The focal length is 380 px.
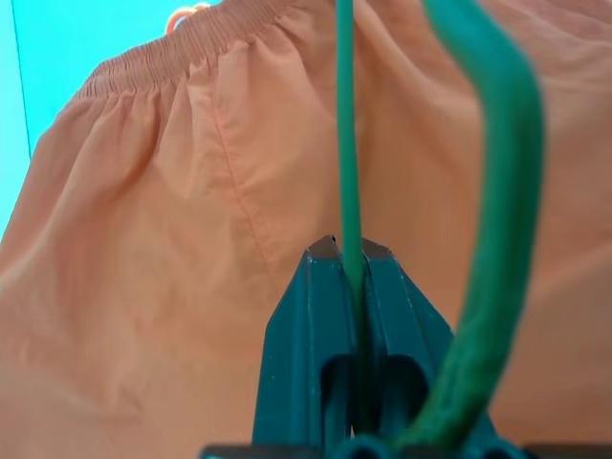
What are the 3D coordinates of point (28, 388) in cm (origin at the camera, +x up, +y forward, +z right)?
(-8.5, 20.0, -15.0)

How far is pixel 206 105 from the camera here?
220 millimetres

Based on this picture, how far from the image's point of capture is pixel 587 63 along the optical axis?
175mm

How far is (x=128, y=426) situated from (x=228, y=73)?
201 millimetres

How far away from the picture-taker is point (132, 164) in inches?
8.90

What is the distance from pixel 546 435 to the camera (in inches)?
6.24

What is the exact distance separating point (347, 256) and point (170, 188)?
0.528 feet

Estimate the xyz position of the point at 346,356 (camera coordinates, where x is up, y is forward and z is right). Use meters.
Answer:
(-0.020, 0.061, 0.007)

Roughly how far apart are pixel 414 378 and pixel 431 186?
139 millimetres

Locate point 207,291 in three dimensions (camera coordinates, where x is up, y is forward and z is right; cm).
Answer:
(-3.0, 19.1, -5.0)

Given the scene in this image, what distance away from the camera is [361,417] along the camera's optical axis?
6.7 centimetres

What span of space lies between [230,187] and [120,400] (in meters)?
0.123

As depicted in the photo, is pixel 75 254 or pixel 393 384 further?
pixel 75 254

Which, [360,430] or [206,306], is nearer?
[360,430]

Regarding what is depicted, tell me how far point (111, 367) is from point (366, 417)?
17.5 centimetres

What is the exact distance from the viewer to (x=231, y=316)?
0.185 metres

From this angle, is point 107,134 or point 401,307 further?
point 107,134

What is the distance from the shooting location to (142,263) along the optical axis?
0.204 m

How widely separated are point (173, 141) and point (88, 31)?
0.182m

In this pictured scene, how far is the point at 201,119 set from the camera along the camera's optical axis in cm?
21.8

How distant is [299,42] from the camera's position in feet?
0.727
